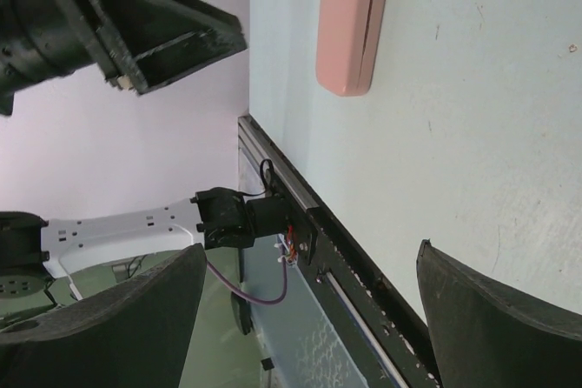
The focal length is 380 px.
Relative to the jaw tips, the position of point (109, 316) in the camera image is lower.
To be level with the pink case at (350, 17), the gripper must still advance 25.5 centimeters.
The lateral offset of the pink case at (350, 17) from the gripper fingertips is 3.4 centimeters right.
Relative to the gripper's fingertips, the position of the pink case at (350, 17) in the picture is higher.
